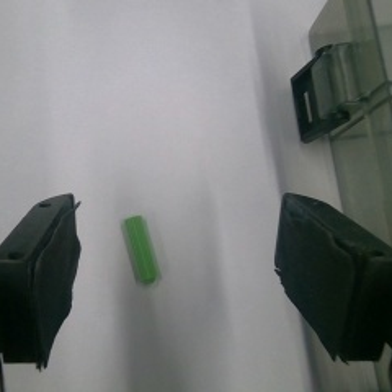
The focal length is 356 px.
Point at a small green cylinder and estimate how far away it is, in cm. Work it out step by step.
Location: (143, 248)
Opposite edges: (131, 216), (149, 282)
Size in pixels = √((149 - 131)² + (282 - 216)²) = 68 px
True size ≈ 2.5 cm
Depth = focal length · true size / size in pixels = 356 · 2.5 / 68 = 13.1 cm
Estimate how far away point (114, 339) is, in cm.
13.4
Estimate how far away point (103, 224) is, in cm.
14.1
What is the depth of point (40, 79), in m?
0.151
